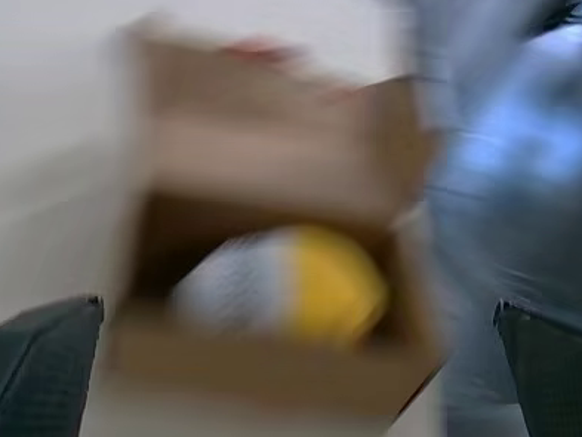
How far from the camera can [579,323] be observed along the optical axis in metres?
0.08

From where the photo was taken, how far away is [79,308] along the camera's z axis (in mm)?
89

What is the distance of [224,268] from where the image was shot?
26.9 centimetres

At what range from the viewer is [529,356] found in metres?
0.09
